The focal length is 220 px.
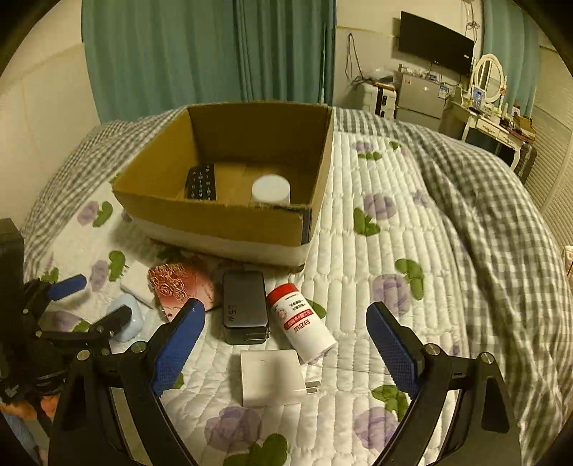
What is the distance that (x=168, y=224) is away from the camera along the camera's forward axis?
0.199 metres

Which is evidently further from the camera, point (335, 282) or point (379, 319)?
point (335, 282)

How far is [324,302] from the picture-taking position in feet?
0.727

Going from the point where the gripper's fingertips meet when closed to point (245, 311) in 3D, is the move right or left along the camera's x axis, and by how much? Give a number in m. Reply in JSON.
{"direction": "left", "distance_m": 0.037}

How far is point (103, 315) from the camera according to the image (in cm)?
18.9

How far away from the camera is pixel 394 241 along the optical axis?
0.797 ft

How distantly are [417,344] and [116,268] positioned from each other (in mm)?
319

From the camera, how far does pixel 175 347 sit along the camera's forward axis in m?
0.075

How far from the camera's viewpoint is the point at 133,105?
81.4cm

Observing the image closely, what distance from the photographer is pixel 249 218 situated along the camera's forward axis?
169mm

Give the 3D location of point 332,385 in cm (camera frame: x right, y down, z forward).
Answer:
(4.1, 13.0, 16.6)

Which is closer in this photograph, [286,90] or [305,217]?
[305,217]

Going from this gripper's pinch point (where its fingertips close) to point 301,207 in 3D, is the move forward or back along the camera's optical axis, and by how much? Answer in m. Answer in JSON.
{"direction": "forward", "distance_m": 0.026}

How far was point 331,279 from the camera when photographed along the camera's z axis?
0.238m

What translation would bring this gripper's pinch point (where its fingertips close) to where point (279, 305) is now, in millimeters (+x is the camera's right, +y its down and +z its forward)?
(-7, 23, 70)

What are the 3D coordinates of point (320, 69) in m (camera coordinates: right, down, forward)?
(0.321, -1.612, 1.605)

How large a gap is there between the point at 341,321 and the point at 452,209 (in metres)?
0.223

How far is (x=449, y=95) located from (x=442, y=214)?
2001 mm

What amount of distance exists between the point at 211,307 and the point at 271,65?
2280 millimetres

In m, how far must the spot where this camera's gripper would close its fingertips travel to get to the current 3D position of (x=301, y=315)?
0.069

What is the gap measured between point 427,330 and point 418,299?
3.6 cm

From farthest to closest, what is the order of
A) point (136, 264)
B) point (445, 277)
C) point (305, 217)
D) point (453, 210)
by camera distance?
point (453, 210) → point (136, 264) → point (445, 277) → point (305, 217)

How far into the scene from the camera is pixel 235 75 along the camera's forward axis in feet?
5.461

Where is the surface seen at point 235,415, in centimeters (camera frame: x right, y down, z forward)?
(-4.0, 13.5, 12.8)

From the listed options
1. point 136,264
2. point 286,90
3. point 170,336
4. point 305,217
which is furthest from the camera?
point 286,90

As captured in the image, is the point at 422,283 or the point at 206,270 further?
the point at 206,270

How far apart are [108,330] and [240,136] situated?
306mm
